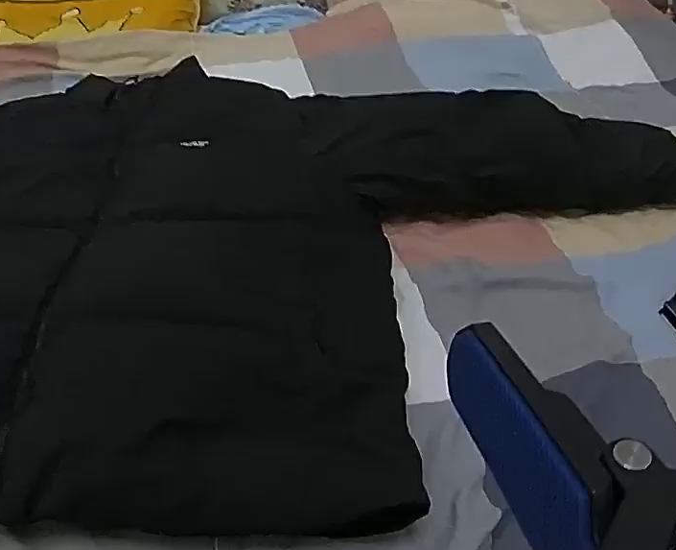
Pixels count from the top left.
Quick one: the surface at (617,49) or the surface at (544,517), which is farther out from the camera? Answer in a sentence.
The surface at (617,49) is the more distant one.
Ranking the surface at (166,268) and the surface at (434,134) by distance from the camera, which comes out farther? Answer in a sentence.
It would be the surface at (434,134).
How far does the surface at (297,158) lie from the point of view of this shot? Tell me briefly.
657 millimetres or so.
